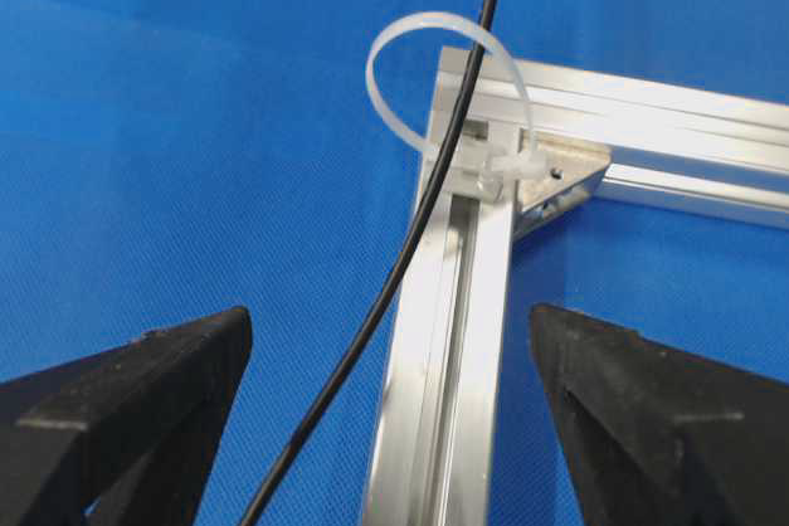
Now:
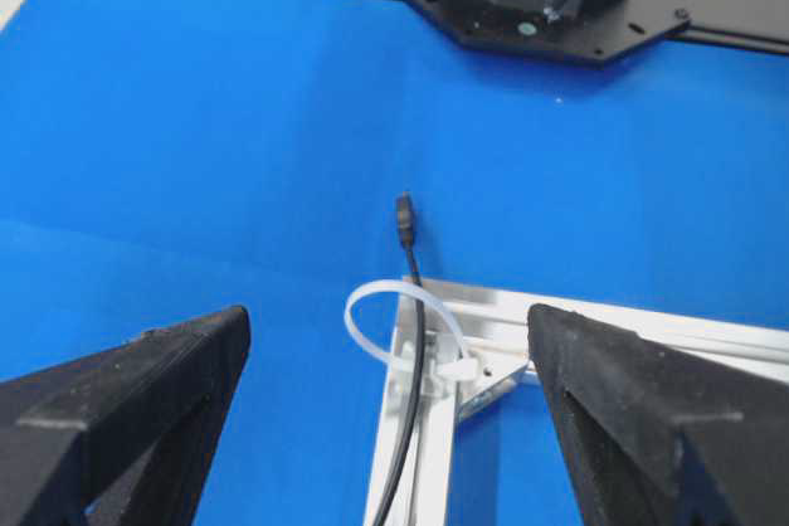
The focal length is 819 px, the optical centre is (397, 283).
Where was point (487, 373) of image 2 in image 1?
[555, 175]
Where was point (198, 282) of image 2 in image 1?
[168, 57]
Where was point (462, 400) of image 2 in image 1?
[522, 208]
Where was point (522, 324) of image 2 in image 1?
[601, 114]
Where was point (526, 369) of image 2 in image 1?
[603, 176]
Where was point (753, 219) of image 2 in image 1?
out of view
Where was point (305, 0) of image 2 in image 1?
out of view
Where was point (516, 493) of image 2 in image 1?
hidden
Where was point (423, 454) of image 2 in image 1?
[470, 276]
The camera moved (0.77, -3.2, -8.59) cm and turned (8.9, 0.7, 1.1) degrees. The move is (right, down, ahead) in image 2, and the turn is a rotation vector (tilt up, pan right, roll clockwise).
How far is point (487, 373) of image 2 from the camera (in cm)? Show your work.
Match in image 1: (555, 175)
Lens distortion: small
Corrected for the turn = (555, 175) rotated by (-8.9, -0.7, -1.1) degrees = (542, 300)
Parallax in y = 300 - 373 = -73 px
Pixels from centre = 300 - 283 = 17 px
Depth = (focal length * move down - pixels from centre * move ahead) / parallax = (819 * (-3.2) - 17 * (-8.59)) / (-73) = (-2620.8 - (-146.03)) / (-73) = -2474.77 / (-73) = 33.9 cm
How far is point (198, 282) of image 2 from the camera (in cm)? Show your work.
Match in image 1: (168, 57)
Lens distortion: small
Corrected for the turn = (168, 57) rotated by (-8.9, -0.7, -1.1) degrees = (161, 193)
Parallax in y = 193 - 282 = -89 px
Pixels from centre = 193 - 283 = -90 px
Depth = (focal length * move down - pixels from centre * move ahead) / parallax = (819 * (-3.2) - (-90) * (-8.59)) / (-89) = (-2620.8 - 773.1) / (-89) = -3393.9 / (-89) = 38.1 cm
